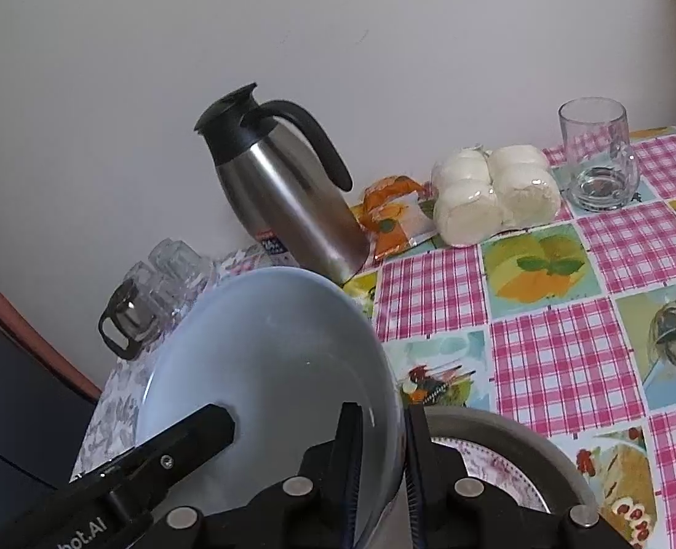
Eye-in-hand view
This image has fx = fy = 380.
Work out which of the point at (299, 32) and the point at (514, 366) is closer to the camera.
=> The point at (514, 366).
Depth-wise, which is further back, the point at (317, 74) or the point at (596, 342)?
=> The point at (317, 74), I'd say.
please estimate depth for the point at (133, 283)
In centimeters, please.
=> It's 66.1 cm away.
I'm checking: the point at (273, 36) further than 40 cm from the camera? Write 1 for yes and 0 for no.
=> 1
